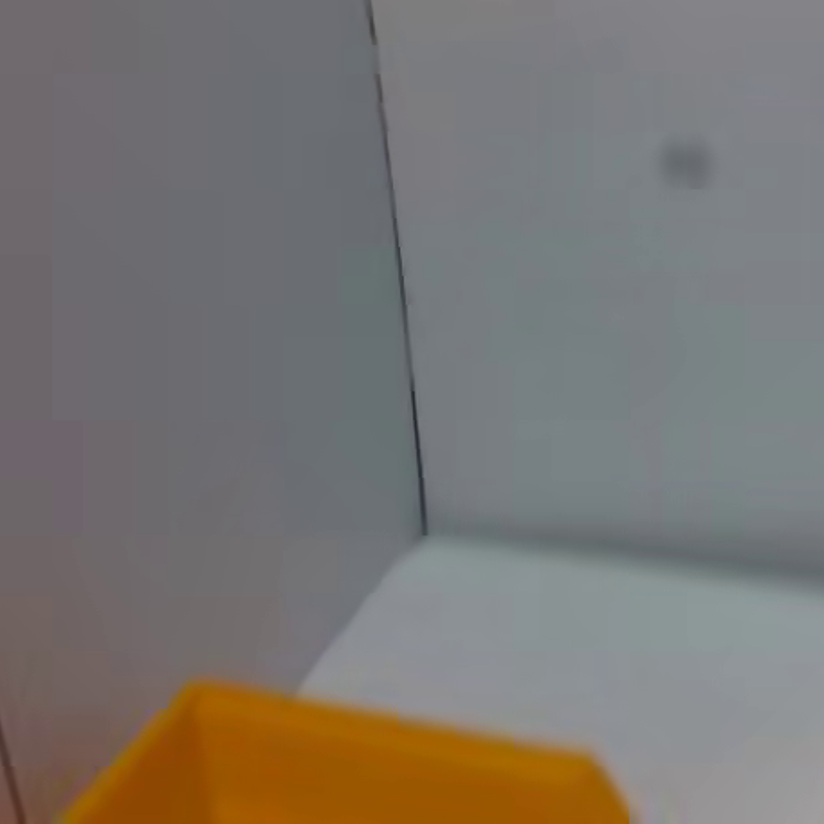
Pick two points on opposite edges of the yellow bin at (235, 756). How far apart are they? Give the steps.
True size ≈ 17.9 cm
Edge pixels: (123, 754), (581, 754)
Apparent size = 581 − 123 = 458 px
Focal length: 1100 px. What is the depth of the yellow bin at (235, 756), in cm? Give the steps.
Distance from the camera = focal length × true size ÷ apparent size = 1100 × 17.9 ÷ 458 = 43.0 cm
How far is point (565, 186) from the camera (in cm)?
70.8
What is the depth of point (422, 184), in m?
0.731
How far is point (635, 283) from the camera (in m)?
0.722
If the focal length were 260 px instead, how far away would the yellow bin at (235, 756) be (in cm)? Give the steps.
Distance from the camera = focal length × true size ÷ apparent size = 260 × 17.9 ÷ 458 = 10.2 cm
